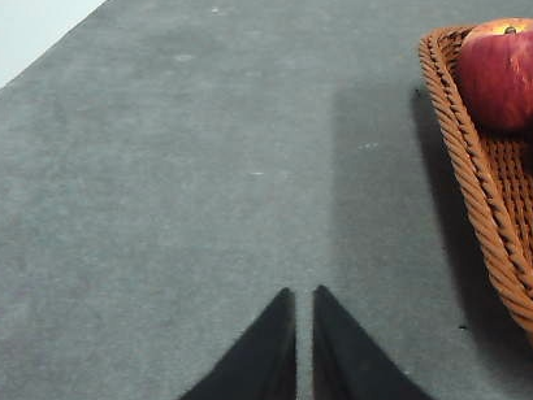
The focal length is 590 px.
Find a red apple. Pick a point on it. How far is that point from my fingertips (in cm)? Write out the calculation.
Where the fingertips would meet: at (309, 304), depth ≈ 12.3 cm
Red apple: at (512, 64), depth ≈ 35.2 cm
Ahead = object depth - fingertip depth = 35.2 - 12.3 = 22.9 cm
Right of the fingertips ≈ 12.3 cm
Down from the fingertips ≈ -8.8 cm
Straight-line distance = sqrt(ahead^2 + right^2 + down^2) = sqrt(22.9^2 + 12.3^2 + (-8.8)^2) = 27.4 cm
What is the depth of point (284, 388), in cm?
10.0
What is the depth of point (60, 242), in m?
0.318
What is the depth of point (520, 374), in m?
0.244
